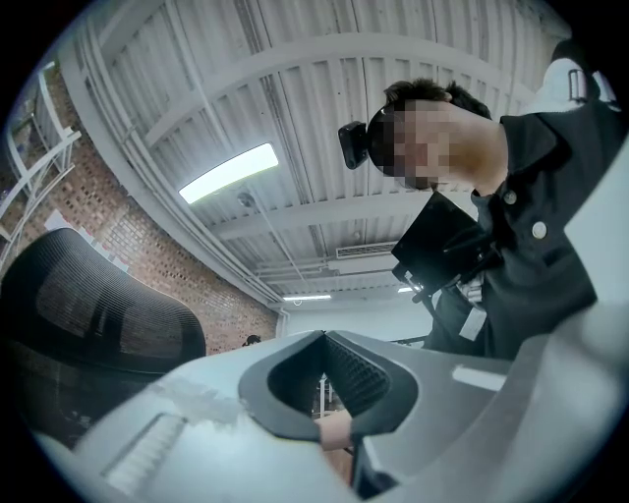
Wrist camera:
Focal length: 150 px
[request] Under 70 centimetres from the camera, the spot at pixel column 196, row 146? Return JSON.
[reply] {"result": false}
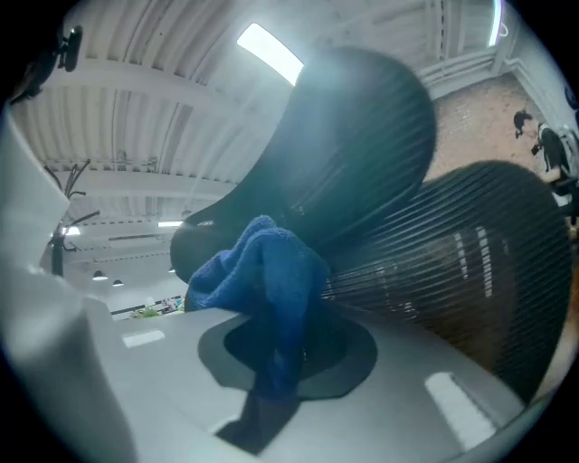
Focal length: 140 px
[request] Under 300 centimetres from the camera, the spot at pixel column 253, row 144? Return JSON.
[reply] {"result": true}
